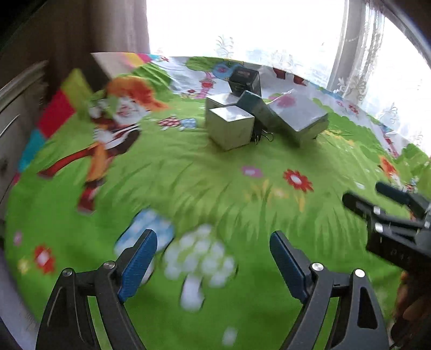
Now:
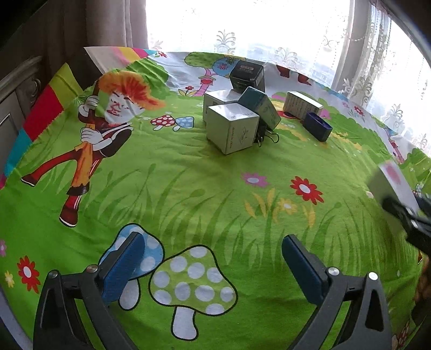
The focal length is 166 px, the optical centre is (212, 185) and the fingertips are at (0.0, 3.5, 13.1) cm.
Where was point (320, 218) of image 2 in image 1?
[310, 204]
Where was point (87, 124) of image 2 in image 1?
[99, 125]
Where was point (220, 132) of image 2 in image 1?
[220, 131]
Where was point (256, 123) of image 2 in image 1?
[251, 123]
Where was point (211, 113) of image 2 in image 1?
[212, 115]
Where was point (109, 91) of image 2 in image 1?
[117, 95]
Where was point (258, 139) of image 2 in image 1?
[255, 137]
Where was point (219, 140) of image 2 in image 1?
[219, 138]
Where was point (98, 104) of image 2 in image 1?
[107, 106]
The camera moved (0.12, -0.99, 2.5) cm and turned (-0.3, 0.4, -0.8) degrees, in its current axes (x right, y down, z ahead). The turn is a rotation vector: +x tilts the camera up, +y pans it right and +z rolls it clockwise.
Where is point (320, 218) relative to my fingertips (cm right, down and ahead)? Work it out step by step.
In image 1: (310, 204)
Lens distortion: too large to triangulate
Depth ≈ 13.5 cm
Right of the camera ≈ 10.5 cm
Down from the camera ≈ 3.2 cm
From the fingertips = (right, down, depth) - fingertips = (10.5, 3.2, 13.5) - (0.0, 3.5, 13.1) = (10.5, -0.3, 0.4) cm
Would closing now pinch that exact spot? no
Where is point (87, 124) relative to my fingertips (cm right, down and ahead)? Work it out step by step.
In image 1: (99, 125)
Lens distortion: too large to triangulate
Depth ≈ 18.1 cm
Right of the camera ≈ -18.3 cm
Down from the camera ≈ -8.9 cm
From the fingertips = (right, down, depth) - fingertips = (-18.3, -8.9, 18.1) - (0.0, 3.5, 13.1) = (-18.3, -12.4, 5.0) cm
Would closing now pinch that exact spot? no
